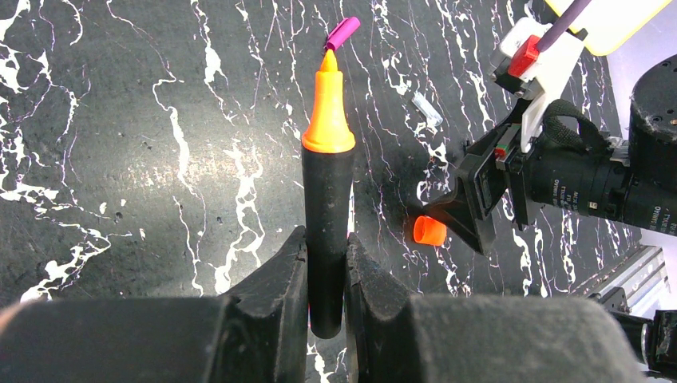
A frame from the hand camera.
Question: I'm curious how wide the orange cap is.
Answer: 35 mm

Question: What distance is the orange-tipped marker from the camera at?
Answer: 105 mm

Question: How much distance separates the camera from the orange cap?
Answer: 344 mm

